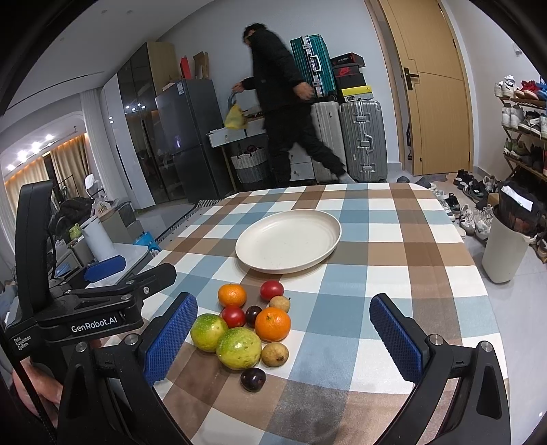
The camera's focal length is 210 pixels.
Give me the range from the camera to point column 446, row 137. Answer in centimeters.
146.8 cm
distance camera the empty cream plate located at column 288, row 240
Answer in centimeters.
41.3 cm
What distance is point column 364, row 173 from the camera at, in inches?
64.4 in
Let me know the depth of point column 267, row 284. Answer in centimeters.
28.6 cm
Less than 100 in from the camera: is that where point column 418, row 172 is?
Yes
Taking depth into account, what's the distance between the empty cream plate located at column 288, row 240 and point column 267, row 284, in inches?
5.6 in
